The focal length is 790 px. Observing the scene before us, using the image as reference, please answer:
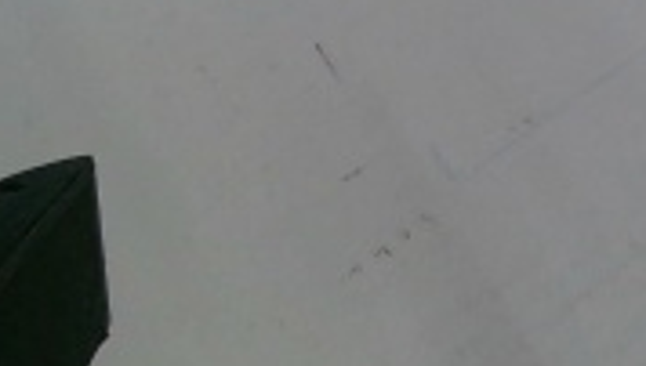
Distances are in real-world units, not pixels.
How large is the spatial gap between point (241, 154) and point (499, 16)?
10.0 cm

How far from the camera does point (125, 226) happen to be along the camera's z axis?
0.871 feet

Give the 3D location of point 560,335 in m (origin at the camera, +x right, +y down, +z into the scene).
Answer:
(0.078, 0.050, 0.259)

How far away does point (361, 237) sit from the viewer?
10.36 inches

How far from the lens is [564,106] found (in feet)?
0.868

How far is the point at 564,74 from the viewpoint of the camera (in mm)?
265

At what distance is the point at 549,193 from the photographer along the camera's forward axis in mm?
263

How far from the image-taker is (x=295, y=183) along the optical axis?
26.5 cm

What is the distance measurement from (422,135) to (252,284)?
0.247ft

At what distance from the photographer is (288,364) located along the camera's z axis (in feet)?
0.856

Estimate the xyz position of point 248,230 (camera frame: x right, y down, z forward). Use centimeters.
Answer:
(-2.4, 1.5, 26.4)

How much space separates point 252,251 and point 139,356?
0.050m

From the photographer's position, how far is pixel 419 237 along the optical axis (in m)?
0.263

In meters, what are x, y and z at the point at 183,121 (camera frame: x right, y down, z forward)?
(-0.047, -0.021, 0.268)

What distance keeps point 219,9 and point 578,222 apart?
0.464 feet

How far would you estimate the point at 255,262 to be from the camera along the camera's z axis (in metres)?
0.264

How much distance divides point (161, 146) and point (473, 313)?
11.8 cm

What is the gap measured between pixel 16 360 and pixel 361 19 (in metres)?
0.210
